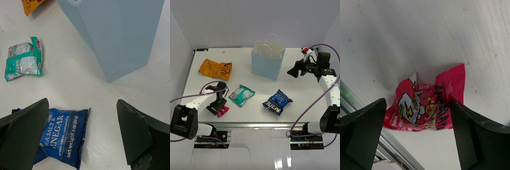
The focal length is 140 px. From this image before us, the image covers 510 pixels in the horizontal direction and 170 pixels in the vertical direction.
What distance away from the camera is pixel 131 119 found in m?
0.101

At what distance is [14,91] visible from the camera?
46.1 cm

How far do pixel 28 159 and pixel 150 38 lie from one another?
0.837 ft

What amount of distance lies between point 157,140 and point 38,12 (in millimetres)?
594

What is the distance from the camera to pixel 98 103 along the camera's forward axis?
14.51 inches

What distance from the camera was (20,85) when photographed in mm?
460

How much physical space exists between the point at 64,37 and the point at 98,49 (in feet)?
0.924

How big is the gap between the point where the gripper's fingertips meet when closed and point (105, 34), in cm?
10.2

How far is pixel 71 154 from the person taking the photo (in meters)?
0.305

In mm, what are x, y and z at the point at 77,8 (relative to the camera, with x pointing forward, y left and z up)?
(139, 7, 76)

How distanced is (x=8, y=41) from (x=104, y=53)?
46.3 centimetres

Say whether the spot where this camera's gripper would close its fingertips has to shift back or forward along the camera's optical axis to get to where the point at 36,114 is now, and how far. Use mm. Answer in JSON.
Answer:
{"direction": "back", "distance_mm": 31}

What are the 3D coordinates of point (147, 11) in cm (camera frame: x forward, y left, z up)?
(18.2, -8.4, 9.7)

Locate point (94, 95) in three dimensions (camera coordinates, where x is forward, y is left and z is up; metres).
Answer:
(0.378, -0.026, -0.029)

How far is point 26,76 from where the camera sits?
0.464 meters

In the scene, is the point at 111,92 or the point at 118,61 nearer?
the point at 118,61

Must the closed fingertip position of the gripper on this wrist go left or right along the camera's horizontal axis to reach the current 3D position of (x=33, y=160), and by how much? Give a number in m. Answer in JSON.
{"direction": "left", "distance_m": 0.039}

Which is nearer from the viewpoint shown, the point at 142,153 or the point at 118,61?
the point at 142,153

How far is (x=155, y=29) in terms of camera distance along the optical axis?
0.226m

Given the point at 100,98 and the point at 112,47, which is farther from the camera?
the point at 100,98

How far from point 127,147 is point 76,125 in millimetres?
230

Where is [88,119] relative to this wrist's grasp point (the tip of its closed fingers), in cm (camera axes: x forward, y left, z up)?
(21.5, -1.3, -7.1)

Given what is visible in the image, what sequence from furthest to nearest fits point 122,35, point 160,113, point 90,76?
point 90,76, point 160,113, point 122,35

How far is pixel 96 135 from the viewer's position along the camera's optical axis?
1.139ft

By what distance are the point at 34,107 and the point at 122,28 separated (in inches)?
6.13

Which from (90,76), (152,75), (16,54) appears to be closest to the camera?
(152,75)

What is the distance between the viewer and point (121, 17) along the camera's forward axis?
0.566 feet
